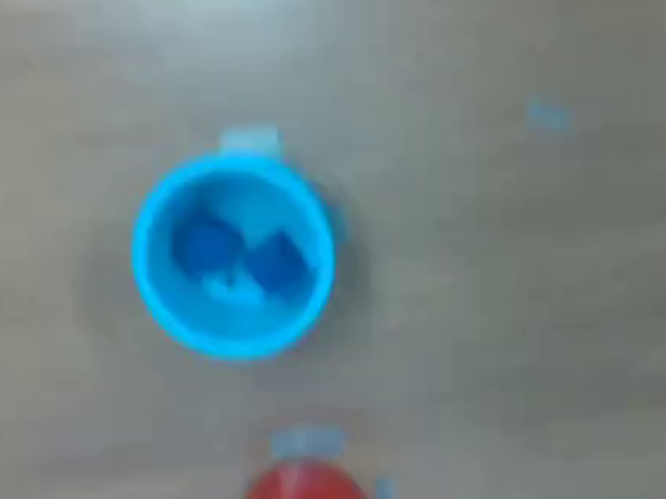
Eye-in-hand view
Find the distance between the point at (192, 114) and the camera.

51.9 centimeters

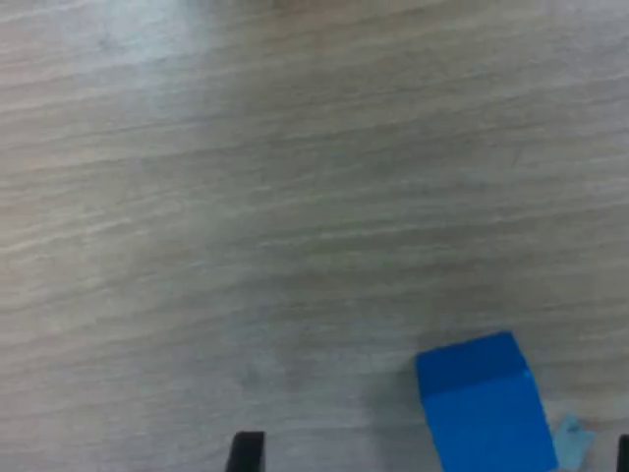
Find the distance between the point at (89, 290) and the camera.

17.0 centimeters

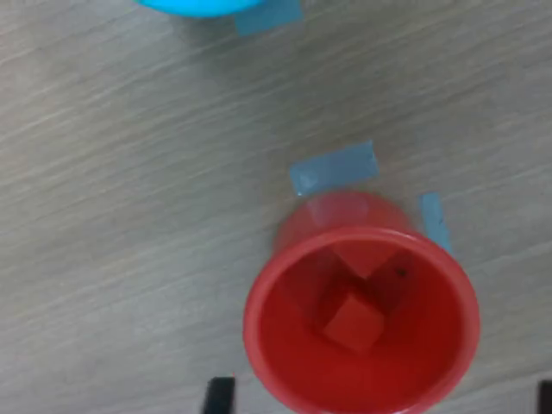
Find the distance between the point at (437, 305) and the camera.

24.6 centimeters

